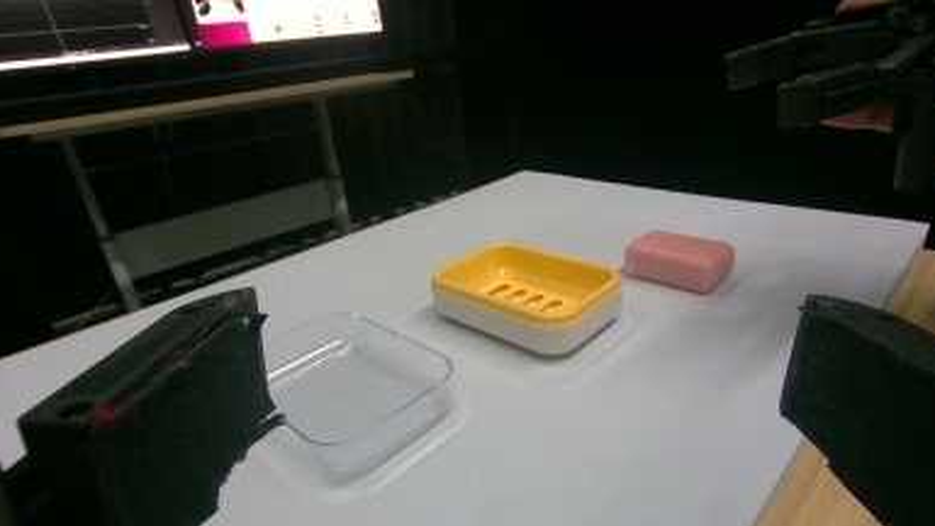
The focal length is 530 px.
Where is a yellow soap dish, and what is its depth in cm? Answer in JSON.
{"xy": [549, 295], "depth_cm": 42.4}
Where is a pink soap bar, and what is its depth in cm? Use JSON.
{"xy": [680, 261], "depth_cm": 42.4}
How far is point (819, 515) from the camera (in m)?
0.24
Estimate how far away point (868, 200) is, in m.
0.90
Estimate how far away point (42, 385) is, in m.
0.39
